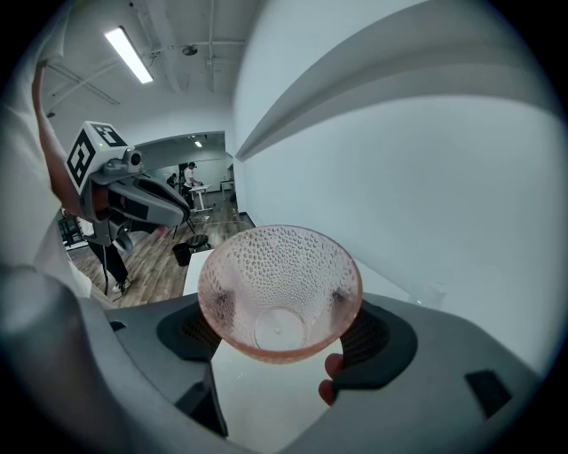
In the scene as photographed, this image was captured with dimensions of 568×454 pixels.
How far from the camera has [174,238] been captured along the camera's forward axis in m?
2.420

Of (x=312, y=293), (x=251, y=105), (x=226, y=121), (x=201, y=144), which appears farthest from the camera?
(x=201, y=144)

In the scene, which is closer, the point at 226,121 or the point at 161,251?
the point at 161,251

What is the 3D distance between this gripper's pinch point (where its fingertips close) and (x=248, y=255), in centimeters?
4.3

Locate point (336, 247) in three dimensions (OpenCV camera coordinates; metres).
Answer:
(0.033, 0.013, 0.076)

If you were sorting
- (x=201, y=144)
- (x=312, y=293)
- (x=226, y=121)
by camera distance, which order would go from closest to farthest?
(x=312, y=293)
(x=226, y=121)
(x=201, y=144)

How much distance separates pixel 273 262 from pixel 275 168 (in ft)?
4.080

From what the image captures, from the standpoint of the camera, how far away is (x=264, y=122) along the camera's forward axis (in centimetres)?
93.4

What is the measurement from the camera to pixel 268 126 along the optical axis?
40.42 inches

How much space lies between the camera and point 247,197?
122.32 inches

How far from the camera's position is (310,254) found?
0.084 metres

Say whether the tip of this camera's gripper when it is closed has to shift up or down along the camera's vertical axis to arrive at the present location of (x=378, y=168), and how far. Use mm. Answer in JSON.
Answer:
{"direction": "up", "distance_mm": 245}

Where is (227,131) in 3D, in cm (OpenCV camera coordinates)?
(-126.7, -223.8, 271.7)

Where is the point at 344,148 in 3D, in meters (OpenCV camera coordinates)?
(0.263, -0.316, 0.480)

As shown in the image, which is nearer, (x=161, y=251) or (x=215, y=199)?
(x=161, y=251)

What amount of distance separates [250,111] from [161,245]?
2.785 m

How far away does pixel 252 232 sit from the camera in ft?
0.283

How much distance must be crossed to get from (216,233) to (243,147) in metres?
1.719

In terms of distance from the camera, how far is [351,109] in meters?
0.388

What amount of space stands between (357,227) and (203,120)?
3.762 metres

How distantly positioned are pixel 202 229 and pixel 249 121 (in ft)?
8.200

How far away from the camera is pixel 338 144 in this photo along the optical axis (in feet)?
1.651

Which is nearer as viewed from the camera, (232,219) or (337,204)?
(337,204)

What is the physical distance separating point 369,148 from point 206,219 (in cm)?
384.3

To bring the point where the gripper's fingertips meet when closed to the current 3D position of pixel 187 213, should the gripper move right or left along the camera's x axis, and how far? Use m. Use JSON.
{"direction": "left", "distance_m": 0.113}

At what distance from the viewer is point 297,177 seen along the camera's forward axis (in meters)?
0.875

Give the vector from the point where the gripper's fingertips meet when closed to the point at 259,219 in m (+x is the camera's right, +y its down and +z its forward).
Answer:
(-0.347, -0.148, 2.124)
